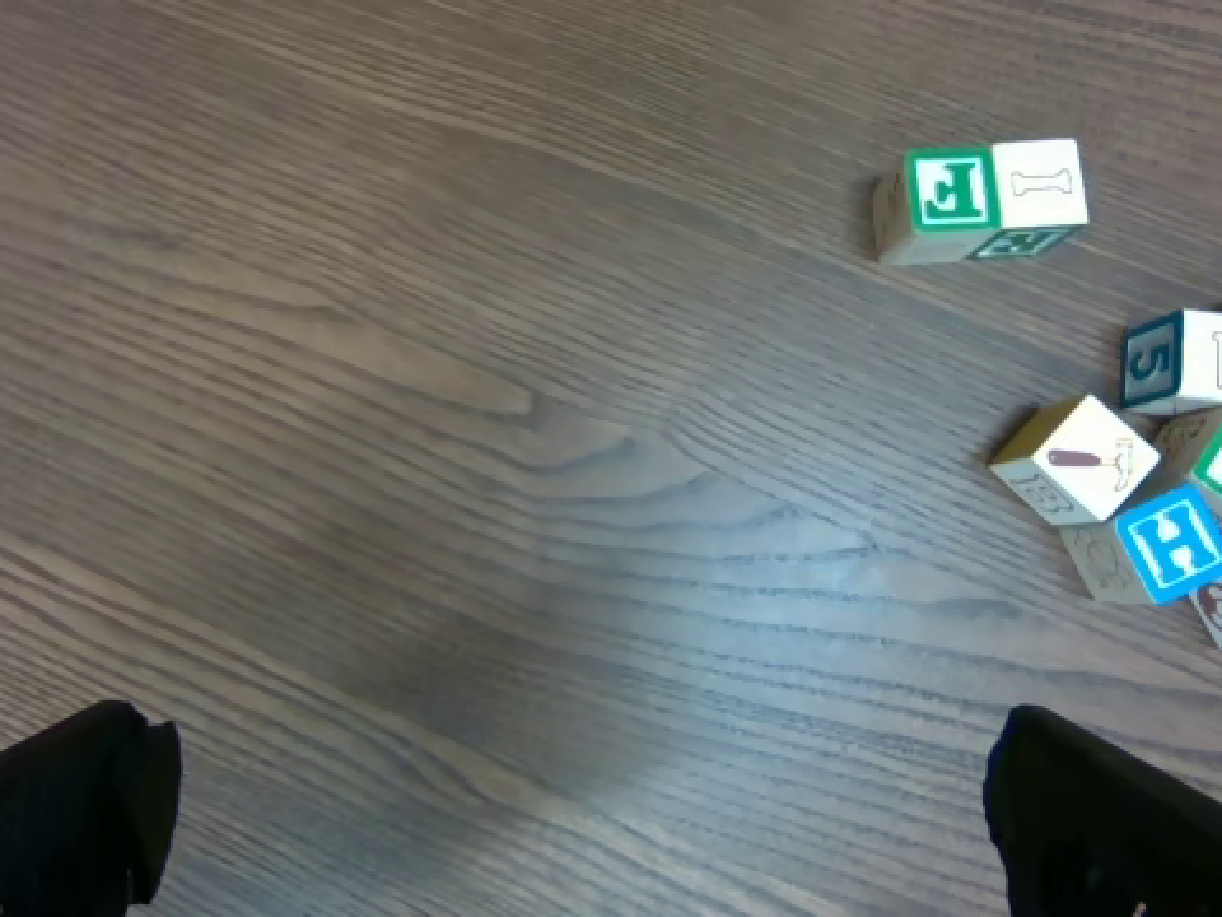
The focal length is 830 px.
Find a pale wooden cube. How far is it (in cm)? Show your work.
Pixel: (1075, 459)
Edges: (1034, 506), (1116, 415)
Size in pixels = √((1116 - 1034)² + (506 - 415)²) = 122 px
Physical size ≈ 3.8 cm
Distance = focal length · physical size / size in pixels = 830 · 3.8 / 122 = 25.9 cm
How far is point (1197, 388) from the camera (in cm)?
26.7
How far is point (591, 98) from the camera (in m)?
0.315
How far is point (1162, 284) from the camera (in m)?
0.303
